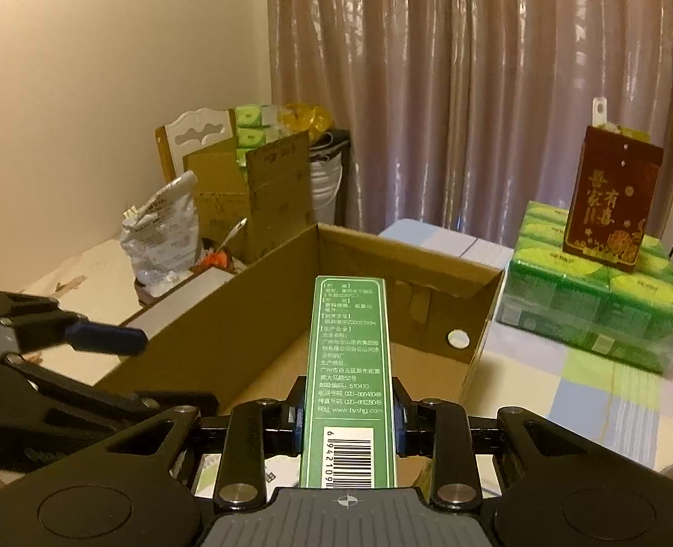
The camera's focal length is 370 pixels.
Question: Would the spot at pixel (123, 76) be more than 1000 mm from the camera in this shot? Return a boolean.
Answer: true

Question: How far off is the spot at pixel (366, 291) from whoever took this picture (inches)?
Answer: 5.5 in

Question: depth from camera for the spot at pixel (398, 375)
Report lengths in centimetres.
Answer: 38.7 cm

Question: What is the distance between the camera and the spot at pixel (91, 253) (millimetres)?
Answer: 1307 mm

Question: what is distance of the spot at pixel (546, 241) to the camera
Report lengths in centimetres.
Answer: 44.4 cm

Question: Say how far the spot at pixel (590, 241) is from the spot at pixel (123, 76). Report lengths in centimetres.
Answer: 163.5 cm

